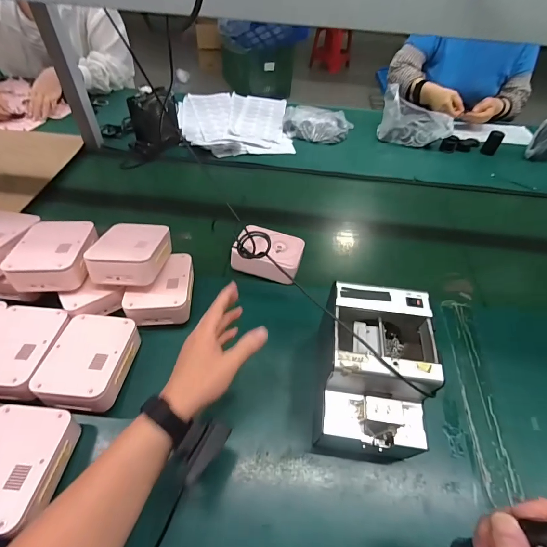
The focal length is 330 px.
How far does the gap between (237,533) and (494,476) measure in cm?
34.3

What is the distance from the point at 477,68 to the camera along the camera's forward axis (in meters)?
1.108

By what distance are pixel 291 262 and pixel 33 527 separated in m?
0.465

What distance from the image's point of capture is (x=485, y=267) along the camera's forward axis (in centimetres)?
104.4

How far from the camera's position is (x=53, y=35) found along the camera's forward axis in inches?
27.34

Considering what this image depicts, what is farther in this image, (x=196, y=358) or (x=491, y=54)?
(x=491, y=54)

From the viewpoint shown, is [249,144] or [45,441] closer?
[45,441]

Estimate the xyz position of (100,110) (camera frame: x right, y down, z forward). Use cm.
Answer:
(-56.0, -53.0, 105.8)

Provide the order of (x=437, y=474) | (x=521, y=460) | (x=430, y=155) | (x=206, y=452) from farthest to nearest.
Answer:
(x=430, y=155) > (x=521, y=460) > (x=437, y=474) > (x=206, y=452)

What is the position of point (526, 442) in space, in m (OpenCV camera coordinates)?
(0.620, 0.416, 0.800)

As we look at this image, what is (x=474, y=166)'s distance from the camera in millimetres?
935

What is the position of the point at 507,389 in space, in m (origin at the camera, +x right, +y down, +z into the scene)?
(0.623, 0.308, 0.867)

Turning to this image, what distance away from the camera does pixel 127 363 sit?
481 millimetres

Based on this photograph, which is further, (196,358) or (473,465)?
(473,465)

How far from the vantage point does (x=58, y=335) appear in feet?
1.567

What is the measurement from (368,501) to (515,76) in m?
1.373

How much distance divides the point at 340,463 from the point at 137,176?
0.830m

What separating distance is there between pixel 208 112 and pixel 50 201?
0.530m

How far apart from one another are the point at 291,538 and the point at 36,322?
1.516 feet

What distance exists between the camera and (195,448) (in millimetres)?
337

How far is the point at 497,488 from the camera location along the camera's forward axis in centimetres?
42.2

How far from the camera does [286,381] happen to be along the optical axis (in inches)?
19.28

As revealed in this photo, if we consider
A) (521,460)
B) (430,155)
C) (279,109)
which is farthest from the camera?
(279,109)
